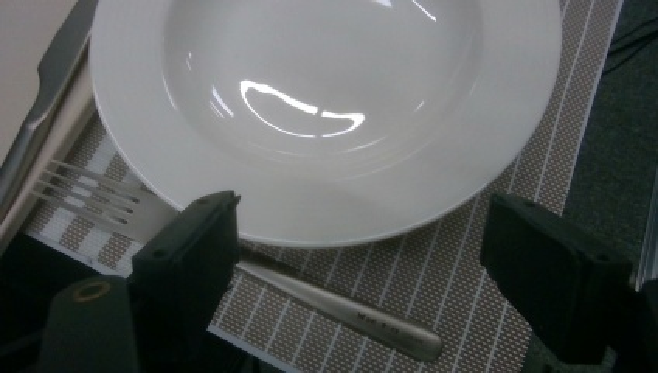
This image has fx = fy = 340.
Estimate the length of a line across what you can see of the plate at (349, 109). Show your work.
Real span ≈ 17.3 cm
Opposite edges: (104, 123), (537, 123)
Span in pixels = 537 - 104 = 433 px
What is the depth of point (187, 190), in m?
0.14
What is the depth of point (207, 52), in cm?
17.1
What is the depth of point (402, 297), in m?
0.15
